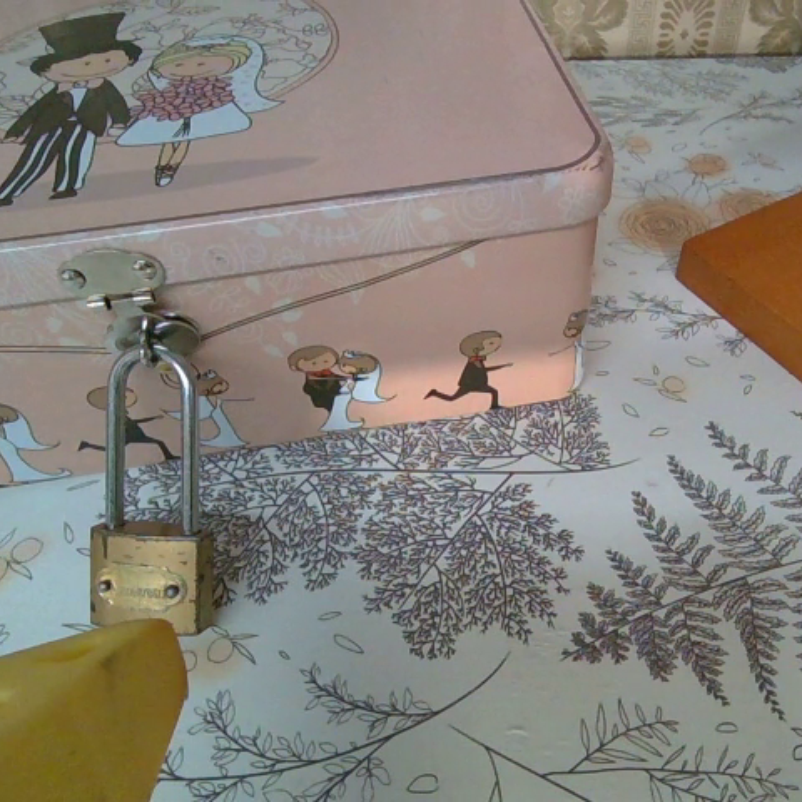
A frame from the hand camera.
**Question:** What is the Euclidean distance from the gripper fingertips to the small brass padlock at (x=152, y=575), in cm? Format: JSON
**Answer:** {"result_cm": 11.1}

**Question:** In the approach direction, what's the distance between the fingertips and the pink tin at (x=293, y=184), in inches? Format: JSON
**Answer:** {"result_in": 3.6}

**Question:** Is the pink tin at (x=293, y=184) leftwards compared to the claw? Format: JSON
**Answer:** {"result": true}

